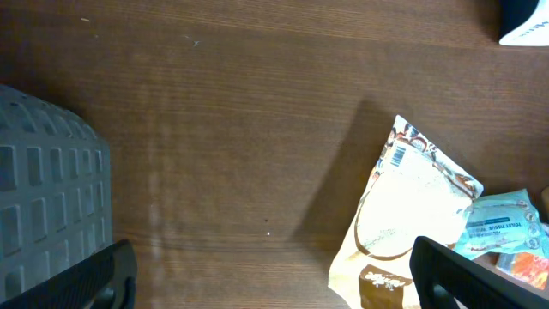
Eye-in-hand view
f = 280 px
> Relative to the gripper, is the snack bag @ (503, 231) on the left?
no
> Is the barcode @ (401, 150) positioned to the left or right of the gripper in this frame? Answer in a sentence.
To reach the barcode @ (401, 150), the hand has to go right.
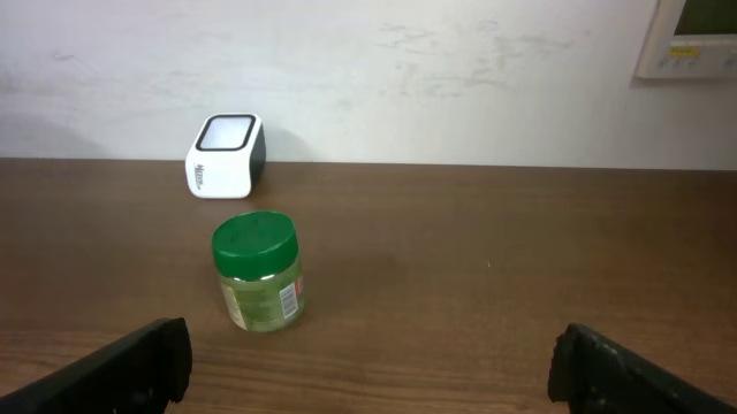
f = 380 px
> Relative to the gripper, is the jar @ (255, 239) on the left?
yes
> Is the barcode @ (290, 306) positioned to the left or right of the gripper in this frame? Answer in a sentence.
To reach the barcode @ (290, 306), the hand has to go left.
